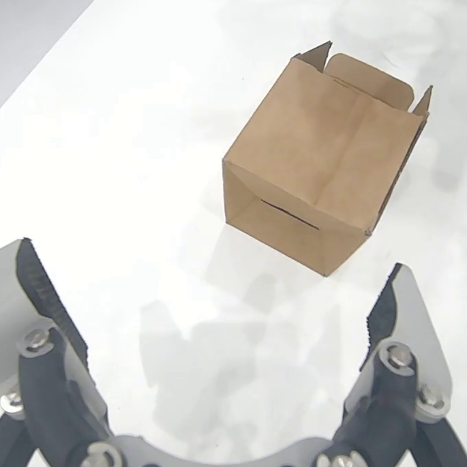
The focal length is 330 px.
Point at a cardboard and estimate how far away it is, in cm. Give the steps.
Location: (312, 170)
Endpoints: (251, 118), (392, 188)
Span in the image = √((392 - 251)² + (188 - 118)²) = 157 px
True span ≈ 7.8 cm
Distance from the camera = focal length × true span / span in the image = 330 × 7.8 / 157 = 16.4 cm
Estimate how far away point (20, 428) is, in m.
0.078
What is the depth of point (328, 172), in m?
0.158
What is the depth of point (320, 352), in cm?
20.6
